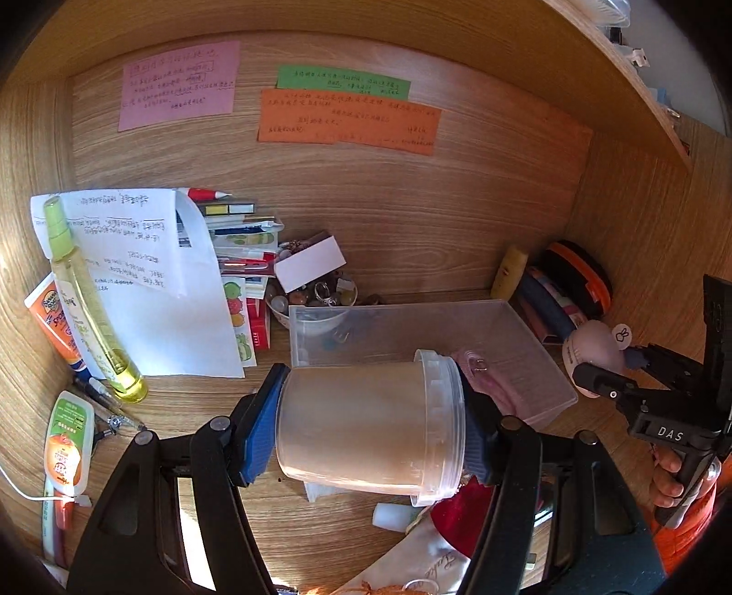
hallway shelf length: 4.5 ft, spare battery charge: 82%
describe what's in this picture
A black gripper with blue pads holds a plastic tub on its side over a cluttered wooden desk nook with bottles, papers, a clear bin and notes stuck on the back wall, while a hand at the right holds another black device marked DAS.
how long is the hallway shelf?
The hallway shelf is 4.5 ft long.
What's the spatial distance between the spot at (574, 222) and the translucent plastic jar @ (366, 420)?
It comes to 532 millimetres.
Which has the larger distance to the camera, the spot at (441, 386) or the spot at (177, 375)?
The spot at (177, 375).
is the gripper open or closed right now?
It's partly open, with its jaws held apart.
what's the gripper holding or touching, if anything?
It's holding a translucent plastic tub with a clear lid, turned on its side.
